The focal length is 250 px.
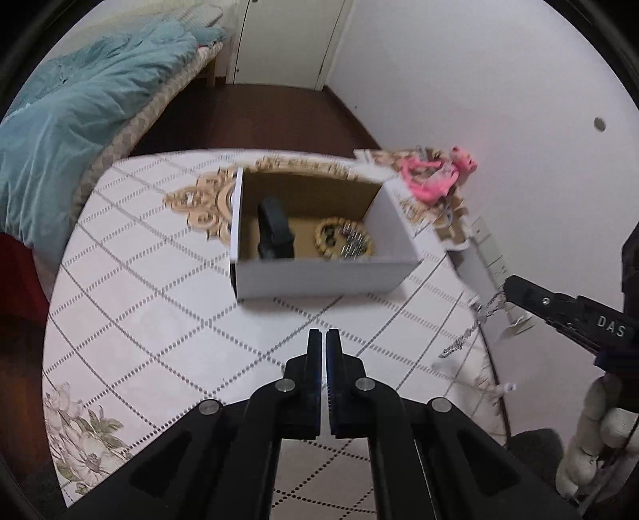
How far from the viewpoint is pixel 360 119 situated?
4.839 ft

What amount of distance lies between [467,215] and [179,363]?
3.226 ft

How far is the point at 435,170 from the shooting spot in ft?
2.731

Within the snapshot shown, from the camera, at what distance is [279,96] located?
1.619m

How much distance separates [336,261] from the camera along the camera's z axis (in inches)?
7.98

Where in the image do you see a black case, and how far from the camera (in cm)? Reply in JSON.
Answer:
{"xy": [274, 236], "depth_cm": 22.8}

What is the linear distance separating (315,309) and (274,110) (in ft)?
5.535

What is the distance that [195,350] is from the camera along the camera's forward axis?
0.196 metres

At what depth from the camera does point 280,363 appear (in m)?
0.213

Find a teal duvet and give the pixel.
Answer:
(80,112)

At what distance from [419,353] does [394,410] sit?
0.714 feet

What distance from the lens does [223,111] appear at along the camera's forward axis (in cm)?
128.2

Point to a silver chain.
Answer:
(481, 319)

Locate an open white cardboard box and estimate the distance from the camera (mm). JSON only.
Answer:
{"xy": [320, 276], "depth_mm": 220}

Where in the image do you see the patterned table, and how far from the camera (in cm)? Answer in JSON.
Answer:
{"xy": [140, 320], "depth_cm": 19.0}

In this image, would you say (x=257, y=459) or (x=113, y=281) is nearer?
(x=257, y=459)

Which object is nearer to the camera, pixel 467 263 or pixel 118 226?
pixel 118 226

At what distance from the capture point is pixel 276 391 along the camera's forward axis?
0.074 metres

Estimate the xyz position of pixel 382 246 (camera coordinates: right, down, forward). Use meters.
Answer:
(0.076, -0.031, 0.296)

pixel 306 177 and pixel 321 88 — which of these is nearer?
pixel 306 177

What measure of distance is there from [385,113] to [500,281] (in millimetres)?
1118

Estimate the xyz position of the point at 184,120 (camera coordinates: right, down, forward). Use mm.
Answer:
(-849, -943, 1138)
